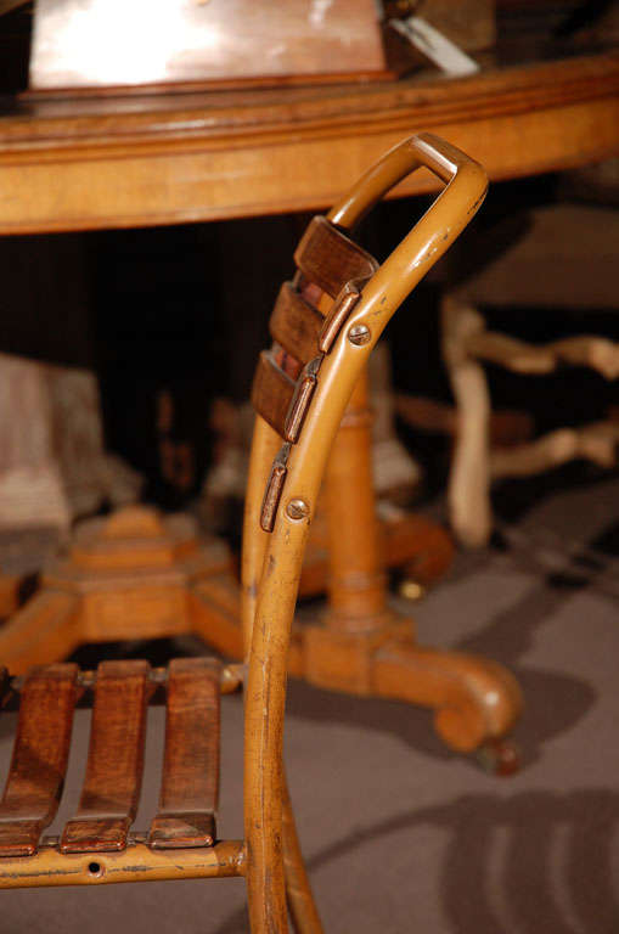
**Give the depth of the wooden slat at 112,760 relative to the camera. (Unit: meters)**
1.299 meters.

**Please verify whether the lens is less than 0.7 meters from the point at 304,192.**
No.

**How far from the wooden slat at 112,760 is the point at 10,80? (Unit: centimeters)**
65.4 centimeters.

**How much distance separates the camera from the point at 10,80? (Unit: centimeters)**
165.1 centimeters.

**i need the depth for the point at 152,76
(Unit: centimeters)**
157.2 centimeters.

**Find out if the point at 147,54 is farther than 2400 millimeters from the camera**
No.

